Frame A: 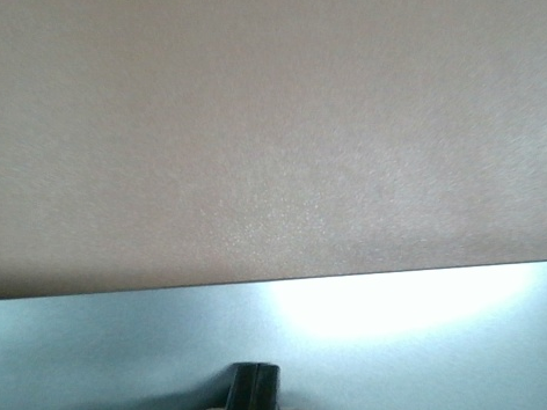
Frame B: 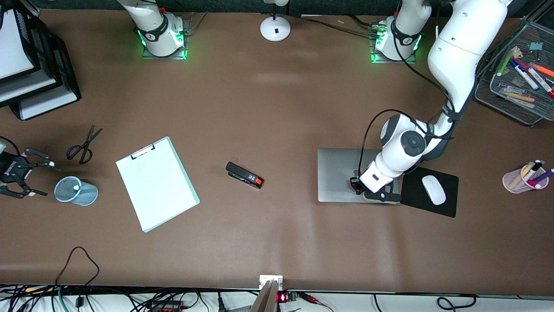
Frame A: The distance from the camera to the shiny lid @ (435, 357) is 17.3 cm.
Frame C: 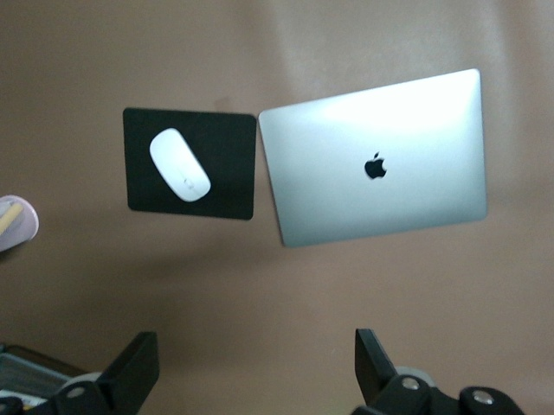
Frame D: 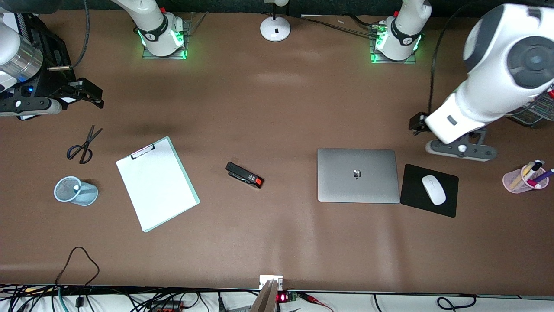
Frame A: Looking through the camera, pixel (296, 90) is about 18.3 cm away.
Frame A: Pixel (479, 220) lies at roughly 18.6 cm from the camera.
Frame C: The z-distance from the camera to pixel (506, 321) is 52.6 cm.
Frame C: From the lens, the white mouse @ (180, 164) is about 49.6 cm away.
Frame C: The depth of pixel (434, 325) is 54.0 cm.
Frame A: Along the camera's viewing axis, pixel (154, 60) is 17.7 cm out.
